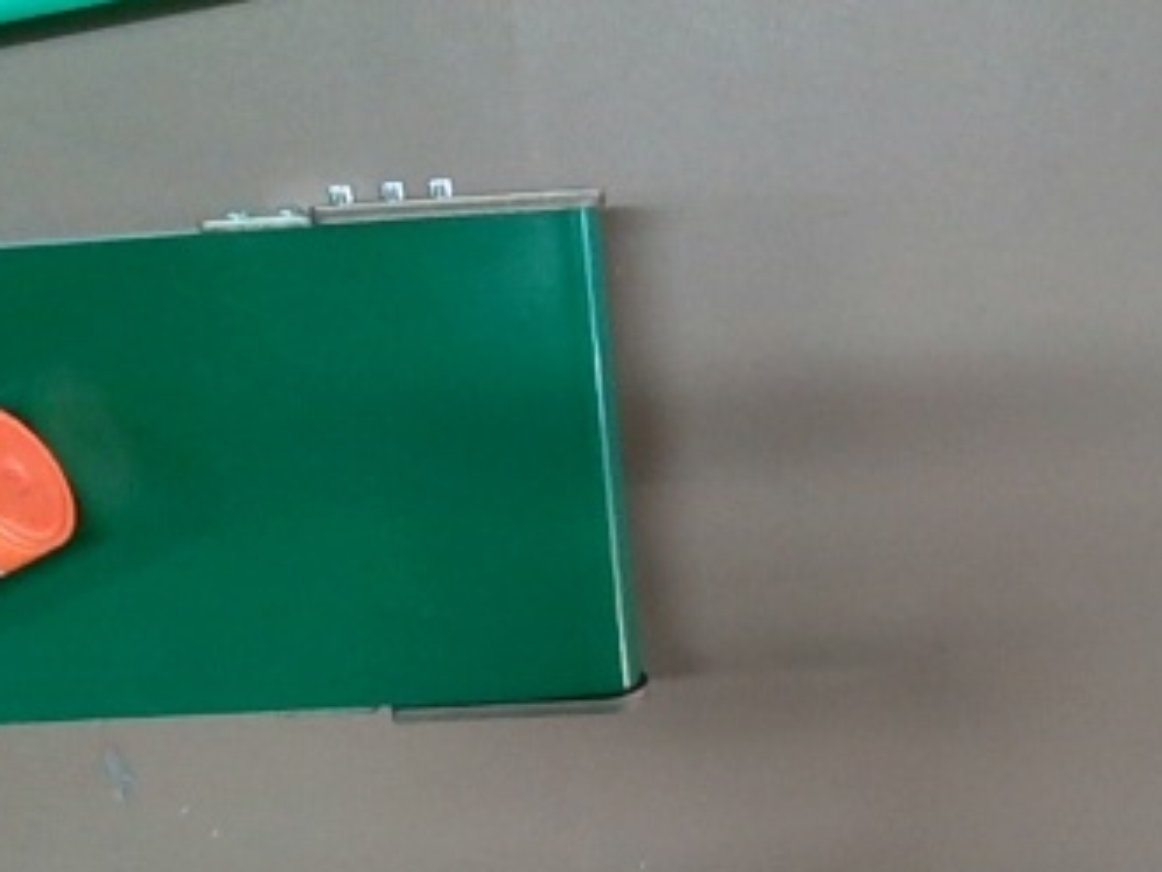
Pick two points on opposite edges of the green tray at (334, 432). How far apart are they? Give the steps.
True size ≈ 14.9 cm
Edges: (110, 239), (129, 715)
Size in the image = √((129 - 110)² + (715 - 239)²) = 476 px
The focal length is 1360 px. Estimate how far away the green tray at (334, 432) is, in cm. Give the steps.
Distance from the camera = focal length · true size / size in the image = 1360 · 14.9 / 476 = 42.6 cm
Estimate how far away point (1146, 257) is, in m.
0.45
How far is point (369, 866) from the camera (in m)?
0.54
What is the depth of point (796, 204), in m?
0.45
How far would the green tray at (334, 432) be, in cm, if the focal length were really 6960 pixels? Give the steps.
Distance from the camera = focal length · true size / size in the image = 6960 · 14.9 / 476 = 217.9 cm
